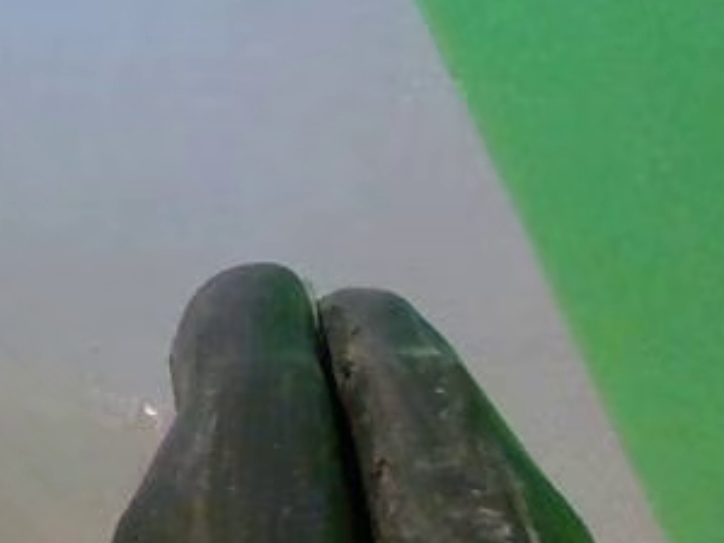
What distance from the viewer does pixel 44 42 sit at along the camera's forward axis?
0.36 meters

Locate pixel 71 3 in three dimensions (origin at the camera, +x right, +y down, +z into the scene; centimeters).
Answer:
(-10.6, -9.8, 34.8)

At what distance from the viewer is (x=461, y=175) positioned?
0.32 metres

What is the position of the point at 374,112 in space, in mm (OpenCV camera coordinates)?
(3, -51, 321)

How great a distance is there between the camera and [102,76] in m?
0.36

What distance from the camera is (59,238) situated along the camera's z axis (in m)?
0.40

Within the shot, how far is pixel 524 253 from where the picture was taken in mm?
321

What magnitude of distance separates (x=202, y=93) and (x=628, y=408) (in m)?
0.18

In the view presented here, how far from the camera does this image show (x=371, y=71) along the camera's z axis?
0.32 m

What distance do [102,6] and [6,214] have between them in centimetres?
11.3

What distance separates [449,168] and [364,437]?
25.6cm

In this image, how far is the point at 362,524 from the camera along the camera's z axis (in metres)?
0.07

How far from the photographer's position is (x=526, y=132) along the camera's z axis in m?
0.30

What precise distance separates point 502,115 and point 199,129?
0.364 ft

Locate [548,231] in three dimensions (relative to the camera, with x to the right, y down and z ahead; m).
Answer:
(0.057, -0.012, 0.315)

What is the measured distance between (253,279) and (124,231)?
0.30m

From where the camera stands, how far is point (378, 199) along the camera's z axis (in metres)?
0.33
